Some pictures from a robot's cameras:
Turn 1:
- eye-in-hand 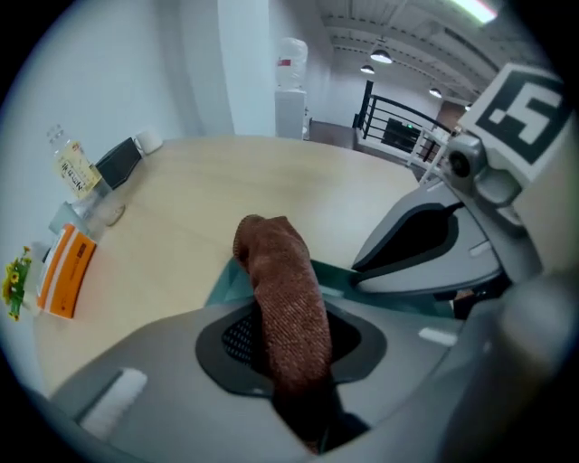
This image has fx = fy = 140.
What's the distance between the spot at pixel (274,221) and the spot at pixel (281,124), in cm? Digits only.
149.9

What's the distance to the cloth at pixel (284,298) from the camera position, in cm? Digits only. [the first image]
7.5

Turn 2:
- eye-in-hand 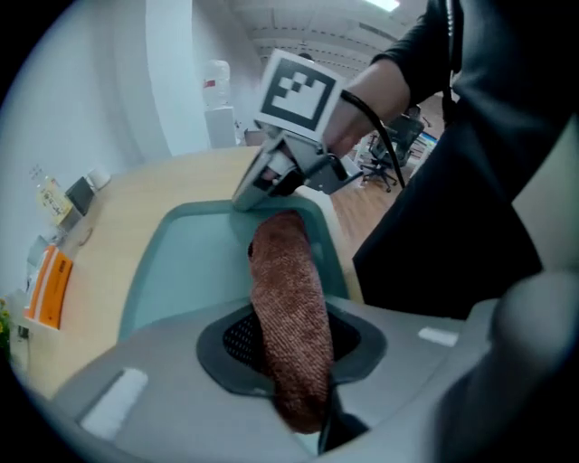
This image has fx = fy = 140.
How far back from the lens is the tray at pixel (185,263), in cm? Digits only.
14.0

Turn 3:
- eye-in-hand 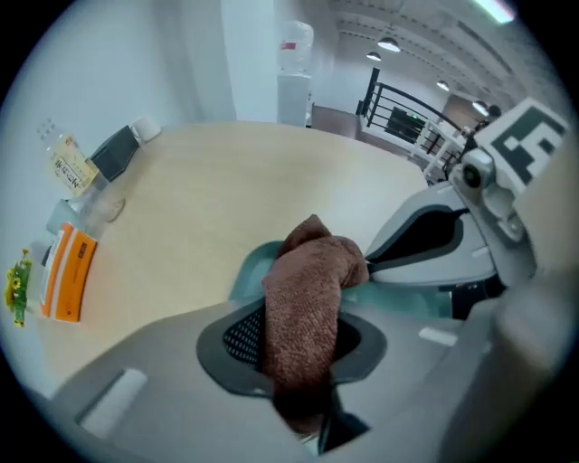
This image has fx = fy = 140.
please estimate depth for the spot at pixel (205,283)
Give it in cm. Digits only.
11.5

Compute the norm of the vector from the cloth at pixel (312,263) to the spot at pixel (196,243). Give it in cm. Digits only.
12.8

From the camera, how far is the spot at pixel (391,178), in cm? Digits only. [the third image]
20.6

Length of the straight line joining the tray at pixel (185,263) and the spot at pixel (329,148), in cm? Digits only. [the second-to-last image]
21.7

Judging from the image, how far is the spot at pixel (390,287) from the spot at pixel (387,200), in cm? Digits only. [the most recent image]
12.5

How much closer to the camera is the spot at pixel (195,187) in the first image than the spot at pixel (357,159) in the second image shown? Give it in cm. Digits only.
188.3

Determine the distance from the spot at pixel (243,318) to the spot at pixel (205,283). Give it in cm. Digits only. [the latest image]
7.2

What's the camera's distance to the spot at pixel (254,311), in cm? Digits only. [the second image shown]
8.0

